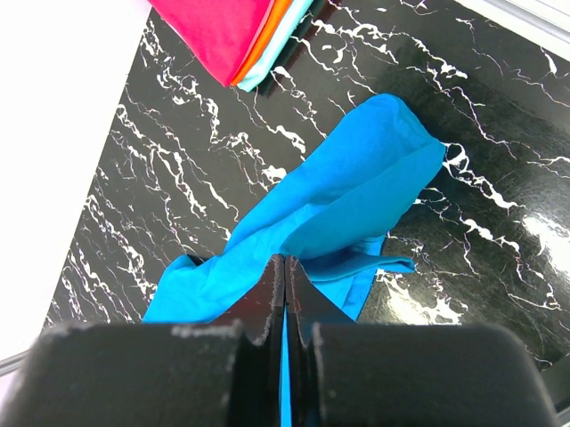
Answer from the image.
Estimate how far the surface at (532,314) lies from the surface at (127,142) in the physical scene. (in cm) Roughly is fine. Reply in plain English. ~64 cm
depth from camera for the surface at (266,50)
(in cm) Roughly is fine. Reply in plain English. That's 42 cm.
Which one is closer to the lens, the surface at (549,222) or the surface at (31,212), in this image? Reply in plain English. The surface at (549,222), I think.
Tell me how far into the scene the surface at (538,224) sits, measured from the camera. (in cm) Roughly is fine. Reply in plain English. 31 cm, roughly.
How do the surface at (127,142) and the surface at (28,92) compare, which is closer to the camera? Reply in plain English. That would be the surface at (28,92).
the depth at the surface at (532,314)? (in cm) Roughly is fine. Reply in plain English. Estimated at 32 cm.
